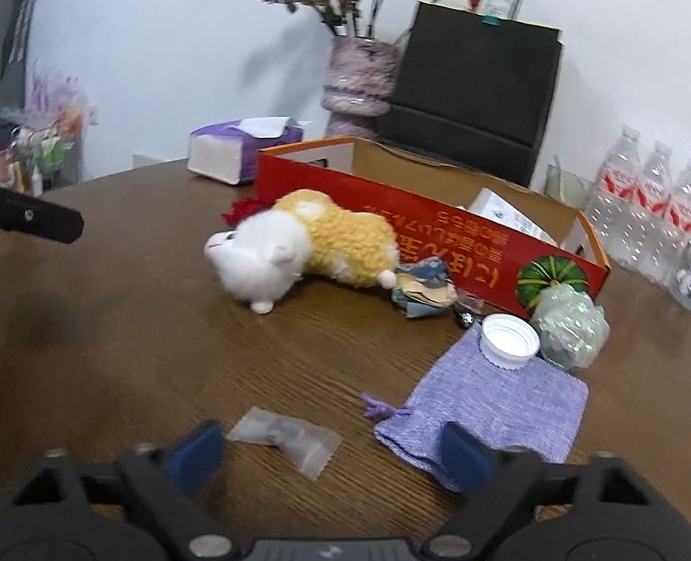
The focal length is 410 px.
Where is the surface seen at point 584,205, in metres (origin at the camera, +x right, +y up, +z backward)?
(0.397, 0.137, -0.590)

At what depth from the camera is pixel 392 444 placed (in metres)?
0.180

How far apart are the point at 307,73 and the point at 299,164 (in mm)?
608

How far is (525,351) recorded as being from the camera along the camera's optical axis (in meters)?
0.242

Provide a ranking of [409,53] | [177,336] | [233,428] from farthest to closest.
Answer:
[409,53]
[177,336]
[233,428]

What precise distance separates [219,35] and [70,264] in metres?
0.929

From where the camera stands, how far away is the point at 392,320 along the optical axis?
28.2 centimetres

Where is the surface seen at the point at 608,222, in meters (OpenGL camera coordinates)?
(0.433, 0.109, -0.570)

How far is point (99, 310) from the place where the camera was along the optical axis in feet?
0.771

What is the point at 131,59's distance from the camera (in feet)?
3.755

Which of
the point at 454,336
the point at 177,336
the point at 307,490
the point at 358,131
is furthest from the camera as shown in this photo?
the point at 358,131

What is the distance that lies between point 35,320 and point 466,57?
655 mm

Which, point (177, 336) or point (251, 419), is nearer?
point (251, 419)

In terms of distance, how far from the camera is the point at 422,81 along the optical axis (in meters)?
0.611

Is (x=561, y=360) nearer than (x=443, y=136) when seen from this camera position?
Yes

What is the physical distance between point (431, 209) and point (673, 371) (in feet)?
0.963

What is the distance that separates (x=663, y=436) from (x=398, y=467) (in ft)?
0.711

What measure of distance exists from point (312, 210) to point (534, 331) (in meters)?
0.180

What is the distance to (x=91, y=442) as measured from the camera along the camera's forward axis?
0.149m

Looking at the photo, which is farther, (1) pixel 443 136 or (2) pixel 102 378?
(1) pixel 443 136

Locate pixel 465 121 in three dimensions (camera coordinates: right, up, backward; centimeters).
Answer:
(19.0, 25.5, -59.5)

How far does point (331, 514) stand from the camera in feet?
0.478

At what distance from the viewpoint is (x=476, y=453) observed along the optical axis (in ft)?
0.351
